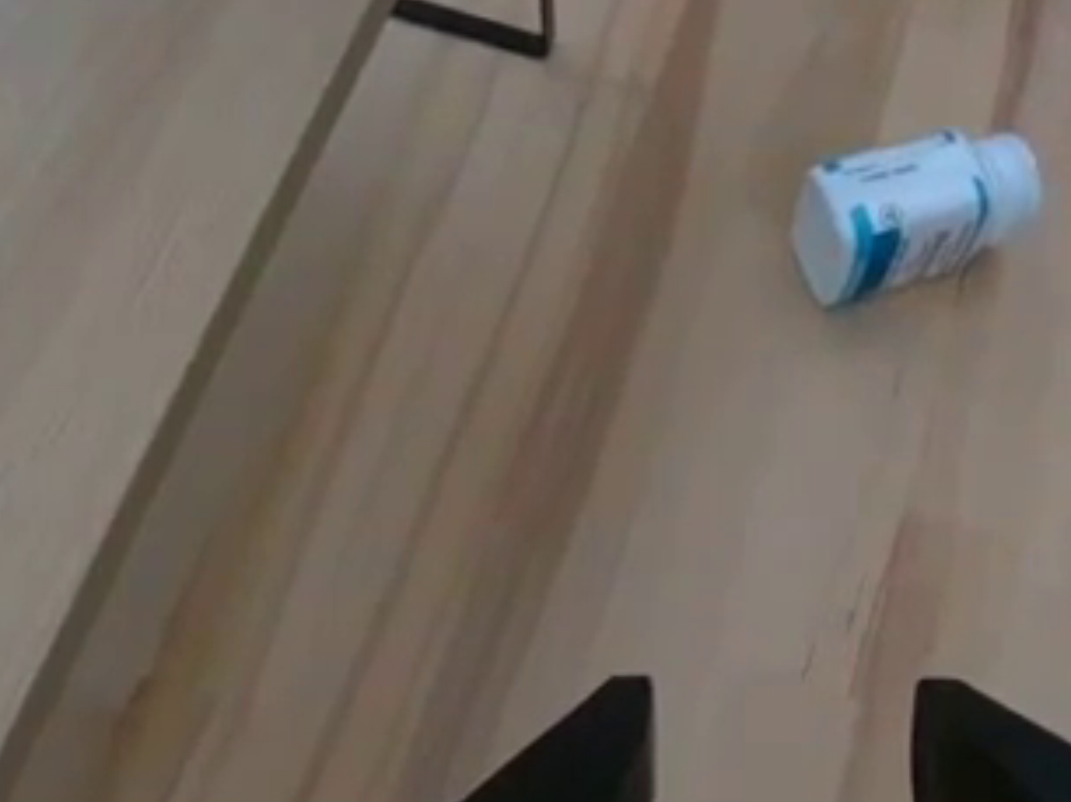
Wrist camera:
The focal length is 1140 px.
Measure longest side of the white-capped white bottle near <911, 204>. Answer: ~9.0 cm
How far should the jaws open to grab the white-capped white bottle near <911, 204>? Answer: ~4.8 cm
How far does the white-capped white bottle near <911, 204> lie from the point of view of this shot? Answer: ~39.2 cm
